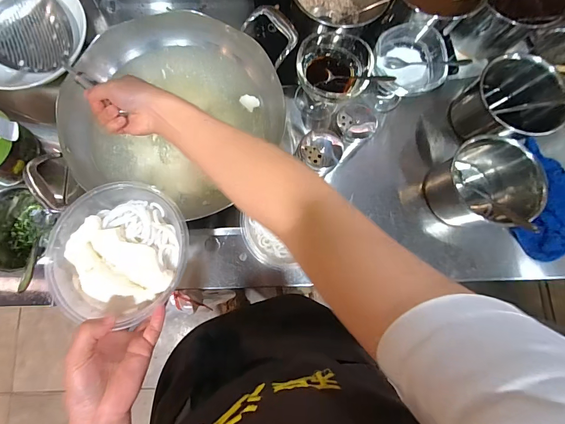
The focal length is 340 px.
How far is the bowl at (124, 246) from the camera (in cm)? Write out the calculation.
Endpoints: (118, 182), (118, 329)
Actual size ≈ 16.1 cm
Size in the image = 329 - 182 = 147 px
Depth = focal length * actual size / size in the image = 340 * 16.1 / 147 = 37.2 cm
